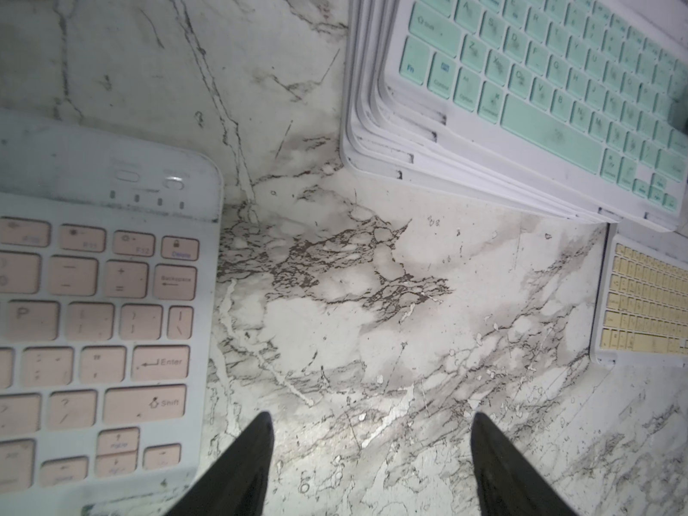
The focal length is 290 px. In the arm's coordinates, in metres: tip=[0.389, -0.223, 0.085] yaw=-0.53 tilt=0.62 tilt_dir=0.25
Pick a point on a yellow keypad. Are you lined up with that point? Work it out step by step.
Yellow keypad: at (651, 304)
Spot straight below the gripper: (304, 353)
Gap right in the image ≈ 0.399 m
Gap up in the image ≈ -0.006 m (as if seen from straight overhead; perspective puts the point's pixel above the landing spot)
Image right, in the arm's axes = (cos(yaw), sin(yaw)) = (cos(-0.53), sin(-0.53)) = (0.863, -0.506)
Image up, in the arm's axes = (-sin(yaw), cos(yaw)) = (0.506, 0.863)
Move = gap right × image right + gap up × image up = 0.399 × (0.863, -0.506) + (-0.006) × (0.506, 0.863) = (0.341, -0.207) m
Goal = tip + move = (0.389, -0.223) + (0.341, -0.207) = (0.730, -0.430) m
Distance to move = √(0.341² + (-0.207)²) = 0.399 m
Lined up (within 0.02 m)? 0.399 ≥ 0.02, so no
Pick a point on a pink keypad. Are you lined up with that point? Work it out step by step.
Pink keypad: at (57, 312)
Spot straight below the gripper: (304, 353)
Gap right in the image ≈ -0.098 m
Gap up in the image ≈ 0.031 m
Image right, in the arm's axes = (cos(yaw), sin(yaw)) = (cos(-0.53), sin(-0.53)) = (0.863, -0.506)
Image up, in the arm's axes = (-sin(yaw), cos(yaw)) = (0.506, 0.863)
Move = gap right × image right + gap up × image up = -0.098 × (0.863, -0.506) + 0.031 × (0.506, 0.863) = (-0.069, 0.076) m
Goal = tip + move = (0.389, -0.223) + (-0.069, 0.076) = (0.320, -0.147) m
Distance to move = √((-0.069)² + 0.076²) = 0.103 m
Lined up (within 0.02 m)? 0.103 ≥ 0.02, so no
